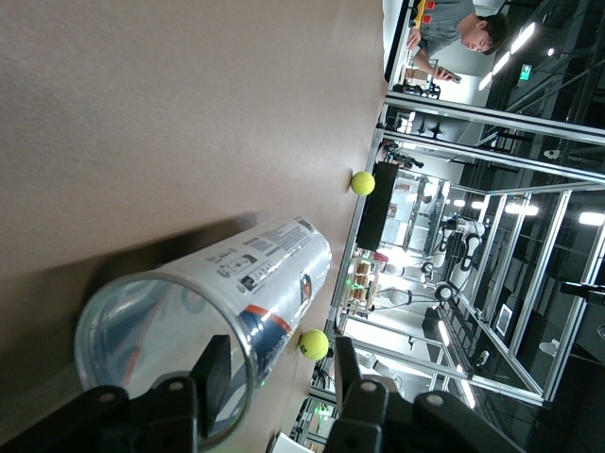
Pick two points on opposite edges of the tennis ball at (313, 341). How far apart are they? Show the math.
True size ≈ 6.7 cm
Opposite edges: (313, 329), (313, 360)
Size in the image = 360 - 329 = 31 px
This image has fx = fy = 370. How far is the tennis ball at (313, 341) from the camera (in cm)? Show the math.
Distance from the camera = focal length × true size / size in the image = 370 × 6.7 / 31 = 80.0 cm
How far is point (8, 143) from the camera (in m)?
0.102
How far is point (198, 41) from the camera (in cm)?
17.5
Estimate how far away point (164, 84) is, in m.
0.160
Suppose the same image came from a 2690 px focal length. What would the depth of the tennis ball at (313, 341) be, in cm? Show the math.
Distance from the camera = focal length × true size / size in the image = 2690 × 6.7 / 31 = 581.4 cm
